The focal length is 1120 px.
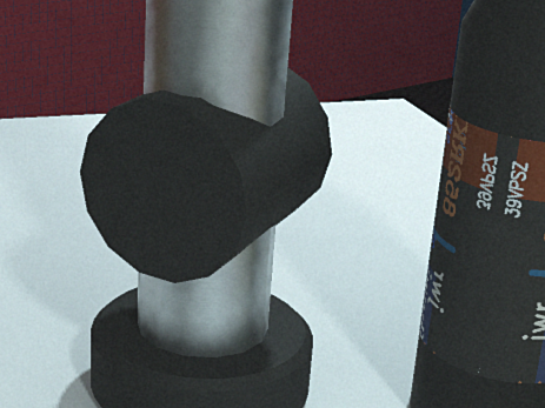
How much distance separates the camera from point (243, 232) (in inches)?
17.84

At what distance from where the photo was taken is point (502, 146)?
0.459 meters

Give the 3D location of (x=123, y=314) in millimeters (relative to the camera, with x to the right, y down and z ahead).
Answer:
(-72, 53, 534)

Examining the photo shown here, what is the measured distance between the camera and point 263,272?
50.4cm

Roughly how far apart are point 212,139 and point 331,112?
531 mm

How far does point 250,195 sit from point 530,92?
0.383 ft

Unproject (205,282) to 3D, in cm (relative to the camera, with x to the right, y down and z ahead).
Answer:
(-2.9, 3.4, 48.9)

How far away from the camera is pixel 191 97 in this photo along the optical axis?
0.457m

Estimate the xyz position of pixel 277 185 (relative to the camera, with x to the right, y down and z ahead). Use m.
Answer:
(0.002, -0.008, 0.471)

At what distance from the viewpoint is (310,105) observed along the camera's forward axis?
508 mm

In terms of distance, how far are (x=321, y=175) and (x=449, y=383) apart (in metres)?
0.110

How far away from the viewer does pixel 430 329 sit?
0.513m

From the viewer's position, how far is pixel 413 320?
2.052 feet

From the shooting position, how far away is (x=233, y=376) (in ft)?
1.606

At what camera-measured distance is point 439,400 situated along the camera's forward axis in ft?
1.685
